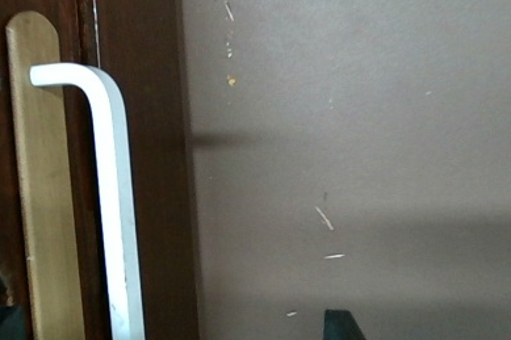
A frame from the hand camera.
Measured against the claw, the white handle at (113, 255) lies left.
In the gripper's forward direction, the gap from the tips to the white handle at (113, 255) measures 15 millimetres.
